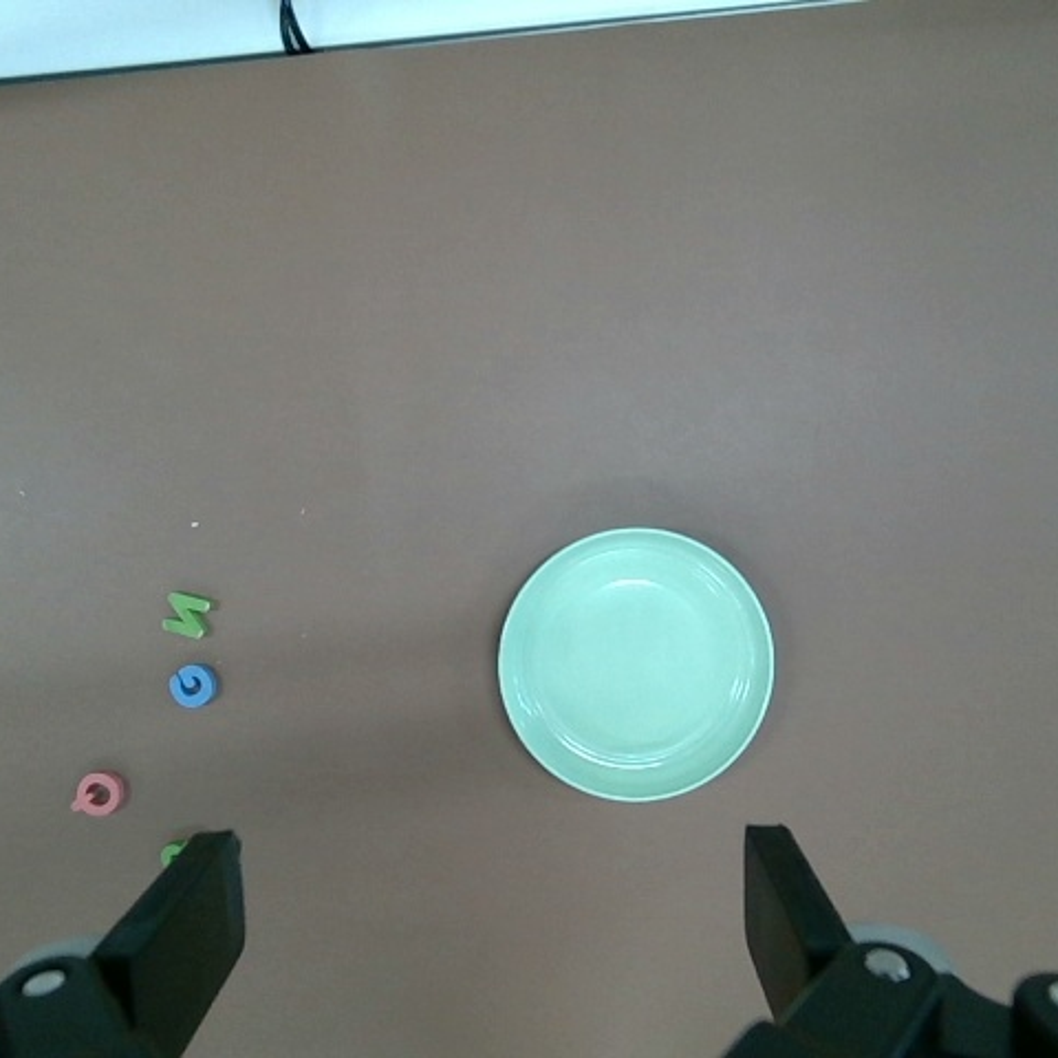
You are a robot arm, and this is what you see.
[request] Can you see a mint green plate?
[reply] yes
